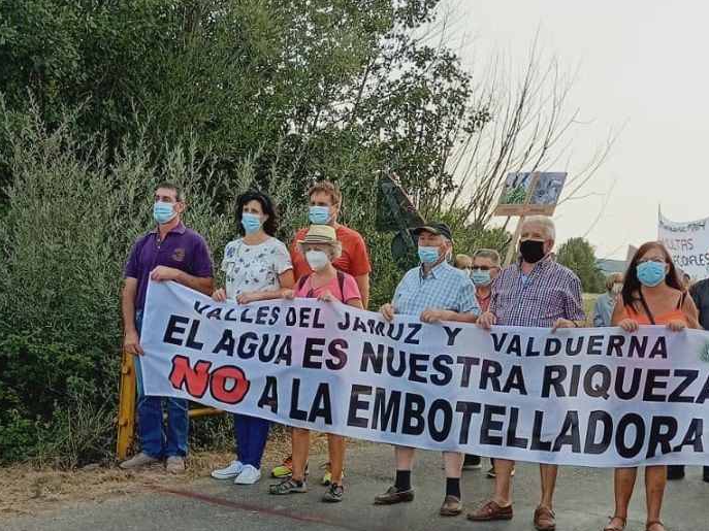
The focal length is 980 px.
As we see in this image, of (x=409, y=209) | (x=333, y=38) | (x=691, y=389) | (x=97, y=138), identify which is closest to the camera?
(x=691, y=389)

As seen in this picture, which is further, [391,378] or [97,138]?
[97,138]

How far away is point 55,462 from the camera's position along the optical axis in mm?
7491

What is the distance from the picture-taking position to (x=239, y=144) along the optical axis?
14517 mm

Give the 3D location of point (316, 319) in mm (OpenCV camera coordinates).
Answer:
(-274, 387, 7124)

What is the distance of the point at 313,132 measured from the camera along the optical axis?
16.4 metres

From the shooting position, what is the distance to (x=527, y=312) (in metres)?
6.52

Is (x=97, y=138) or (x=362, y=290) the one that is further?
(x=97, y=138)

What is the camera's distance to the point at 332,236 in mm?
7063

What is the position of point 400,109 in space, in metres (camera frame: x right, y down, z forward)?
(0.86, -2.87, 18.12)

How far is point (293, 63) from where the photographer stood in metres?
15.6

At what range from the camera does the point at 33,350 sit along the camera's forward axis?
7.85m

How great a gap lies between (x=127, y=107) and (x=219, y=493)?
27.5 feet

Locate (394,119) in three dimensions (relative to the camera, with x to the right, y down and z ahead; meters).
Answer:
(0.74, -2.69, 18.06)

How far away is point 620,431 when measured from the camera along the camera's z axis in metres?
6.05

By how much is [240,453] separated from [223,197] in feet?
23.4

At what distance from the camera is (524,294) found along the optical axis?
6545 mm

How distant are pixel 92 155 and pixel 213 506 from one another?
27.3ft

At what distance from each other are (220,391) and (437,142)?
11.8m

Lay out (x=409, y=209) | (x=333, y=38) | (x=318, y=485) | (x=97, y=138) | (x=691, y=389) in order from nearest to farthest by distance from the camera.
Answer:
(x=691, y=389) < (x=318, y=485) < (x=409, y=209) < (x=97, y=138) < (x=333, y=38)

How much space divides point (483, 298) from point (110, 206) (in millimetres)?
3523

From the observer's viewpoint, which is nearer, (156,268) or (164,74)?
(156,268)

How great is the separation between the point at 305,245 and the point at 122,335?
2205mm
